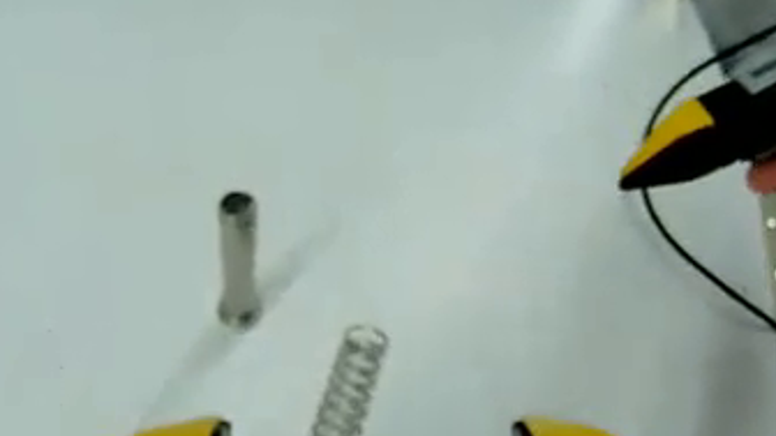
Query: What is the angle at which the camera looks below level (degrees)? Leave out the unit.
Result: 45
